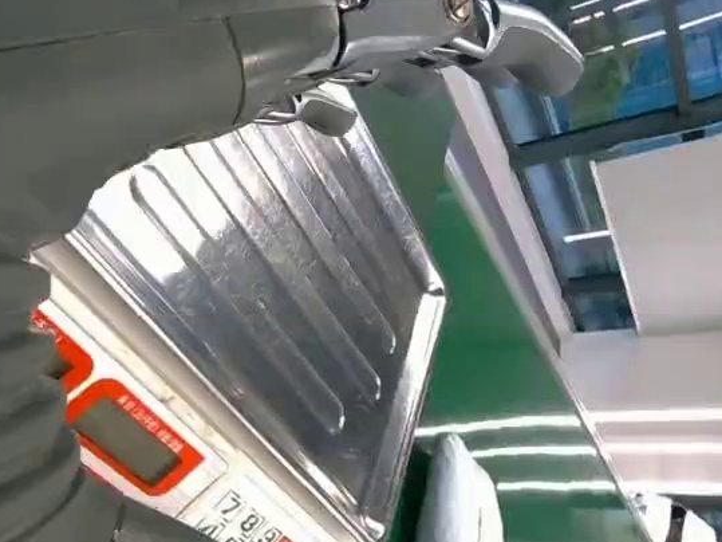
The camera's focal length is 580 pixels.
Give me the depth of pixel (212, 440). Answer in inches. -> 10.3
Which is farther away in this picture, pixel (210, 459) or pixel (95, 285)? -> pixel (210, 459)
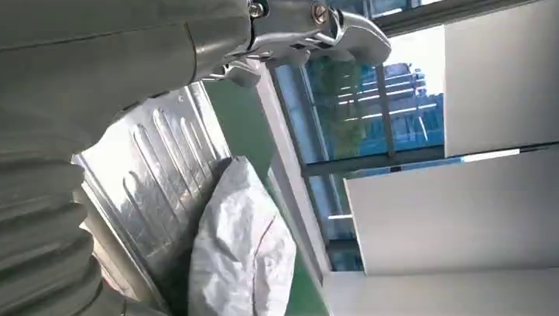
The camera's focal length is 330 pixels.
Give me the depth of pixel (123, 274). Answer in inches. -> 10.4
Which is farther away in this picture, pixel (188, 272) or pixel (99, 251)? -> pixel (188, 272)
